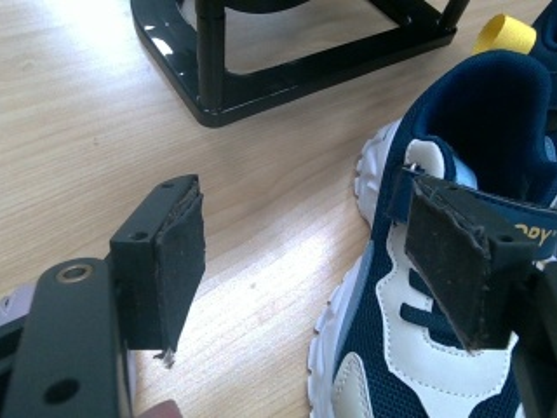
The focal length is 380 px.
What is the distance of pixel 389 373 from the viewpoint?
14.7 centimetres

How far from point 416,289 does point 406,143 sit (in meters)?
0.070

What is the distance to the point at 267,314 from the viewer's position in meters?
0.201

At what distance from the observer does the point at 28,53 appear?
0.279 meters

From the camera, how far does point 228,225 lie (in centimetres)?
22.6

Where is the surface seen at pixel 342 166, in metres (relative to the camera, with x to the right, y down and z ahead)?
(0.044, -0.030, 0.262)

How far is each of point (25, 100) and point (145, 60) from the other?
0.088m

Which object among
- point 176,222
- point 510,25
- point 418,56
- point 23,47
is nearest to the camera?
point 176,222

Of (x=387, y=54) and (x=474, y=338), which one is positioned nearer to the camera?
(x=474, y=338)

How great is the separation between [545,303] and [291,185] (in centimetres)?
18.9

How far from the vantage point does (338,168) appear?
26.1 centimetres

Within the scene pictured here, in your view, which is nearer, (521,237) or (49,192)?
(521,237)

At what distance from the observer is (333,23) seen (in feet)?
1.154

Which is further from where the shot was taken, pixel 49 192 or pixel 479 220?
pixel 49 192

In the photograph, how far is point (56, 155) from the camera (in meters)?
0.236

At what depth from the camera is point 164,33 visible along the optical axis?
292 millimetres

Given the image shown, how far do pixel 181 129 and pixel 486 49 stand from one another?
18.7cm

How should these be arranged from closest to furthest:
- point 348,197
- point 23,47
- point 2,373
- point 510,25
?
point 2,373 → point 510,25 → point 348,197 → point 23,47

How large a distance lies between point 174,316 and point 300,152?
0.638 ft

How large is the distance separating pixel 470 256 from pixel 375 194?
0.480 ft

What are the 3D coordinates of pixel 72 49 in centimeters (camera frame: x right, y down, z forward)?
(-15.8, -12.2, 28.8)

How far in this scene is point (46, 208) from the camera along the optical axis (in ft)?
0.709

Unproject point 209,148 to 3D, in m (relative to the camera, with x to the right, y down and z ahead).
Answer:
(-0.046, -0.040, 0.255)
